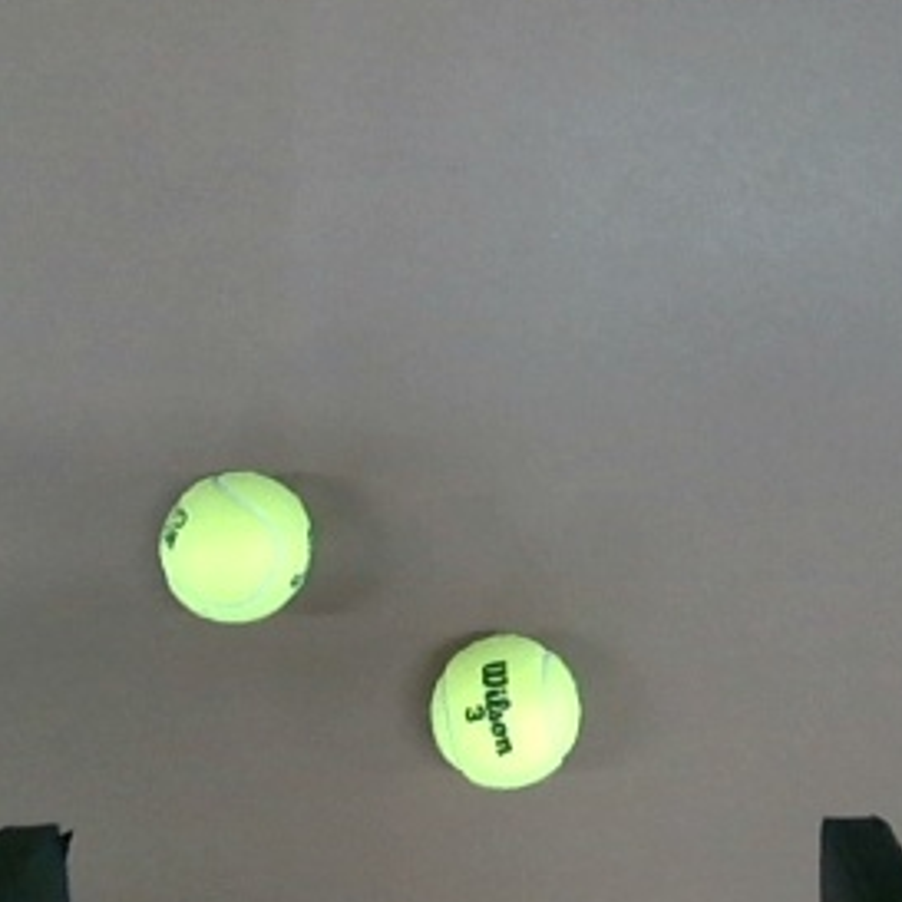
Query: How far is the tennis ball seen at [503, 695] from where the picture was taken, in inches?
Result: 22.3 in
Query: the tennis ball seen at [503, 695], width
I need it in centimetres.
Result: 6.7 cm
